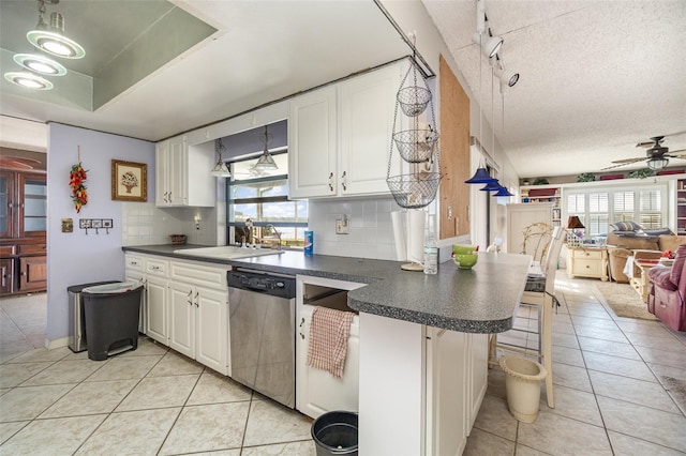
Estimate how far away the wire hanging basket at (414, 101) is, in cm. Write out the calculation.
Endpoints: (397, 100), (431, 100)
Physical span ~ 19.8 cm
Span in the image = 431 - 397 = 34 px
Focal length ~ 300 px
Distance from the camera = focal length * physical span / span in the image = 300 * 19.8 / 34 = 174.7 cm
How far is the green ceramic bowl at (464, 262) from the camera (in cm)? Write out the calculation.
Endpoints: (453, 259), (478, 257)
Physical span ~ 14.3 cm
Span in the image = sqrt((478 - 453)**2 + (259 - 257)**2) = 25 px
Distance from the camera = focal length * physical span / span in the image = 300 * 14.3 / 25 = 171.6 cm
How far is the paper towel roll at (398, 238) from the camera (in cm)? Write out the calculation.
Endpoints: (397, 210), (403, 261)
Physical span ~ 30.3 cm
Span in the image = sqrt((403 - 397)**2 + (261 - 210)**2) = 51 px
Distance from the camera = focal length * physical span / span in the image = 300 * 30.3 / 51 = 178.2 cm
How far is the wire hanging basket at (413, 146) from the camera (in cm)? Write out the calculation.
Endpoints: (393, 138), (438, 138)
Physical span ~ 26.3 cm
Span in the image = 438 - 393 = 45 px
Distance from the camera = focal length * physical span / span in the image = 300 * 26.3 / 45 = 175.3 cm
